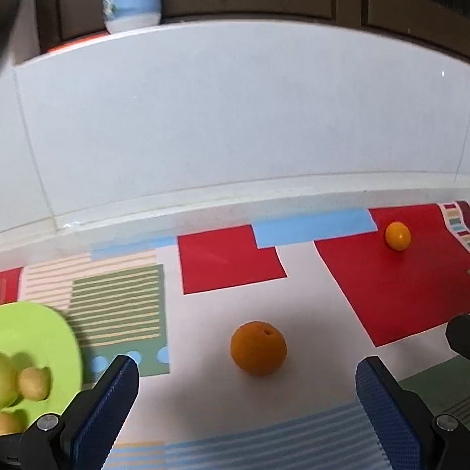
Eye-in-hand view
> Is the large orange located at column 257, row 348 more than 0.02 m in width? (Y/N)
Y.
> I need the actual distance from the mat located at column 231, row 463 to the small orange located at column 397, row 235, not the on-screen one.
0.292 m.
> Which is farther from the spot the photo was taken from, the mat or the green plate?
The green plate.
